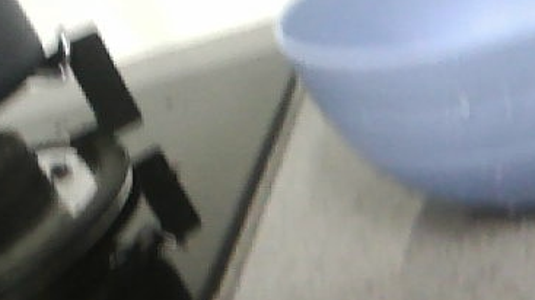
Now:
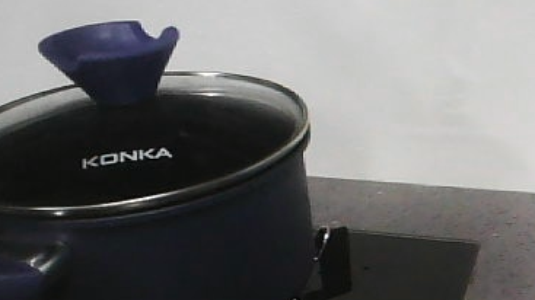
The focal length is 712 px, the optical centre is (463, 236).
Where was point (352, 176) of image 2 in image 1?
[157, 50]
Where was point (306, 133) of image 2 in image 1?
out of view
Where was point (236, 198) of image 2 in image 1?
out of view
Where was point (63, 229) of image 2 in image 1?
out of view
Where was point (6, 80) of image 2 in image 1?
out of view
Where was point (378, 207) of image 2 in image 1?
[189, 64]
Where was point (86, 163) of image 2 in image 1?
out of view
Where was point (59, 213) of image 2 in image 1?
out of view
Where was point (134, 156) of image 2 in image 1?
out of view
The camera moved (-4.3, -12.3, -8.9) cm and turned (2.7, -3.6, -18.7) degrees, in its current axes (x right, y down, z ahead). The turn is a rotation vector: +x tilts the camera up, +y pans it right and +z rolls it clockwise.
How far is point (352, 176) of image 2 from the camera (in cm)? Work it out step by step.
In image 1: (157, 50)
Lens distortion: small
Corrected for the turn = (157, 50) rotated by (-2.7, 3.6, 18.7) degrees = (279, 11)
Parallax in y = 11 - 176 = -165 px
Pixels from centre = 11 - 236 = -225 px
Depth = (focal length * move down - pixels from centre * move ahead) / parallax = (712 * (-12.3) - (-225) * (-8.9)) / (-165) = (-8757.6 - 2002.5) / (-165) = -10760.1 / (-165) = 65.2 cm
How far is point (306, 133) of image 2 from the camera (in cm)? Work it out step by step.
In image 1: out of view, so can't triangulate
Estimated depth ≈ 36.3 cm
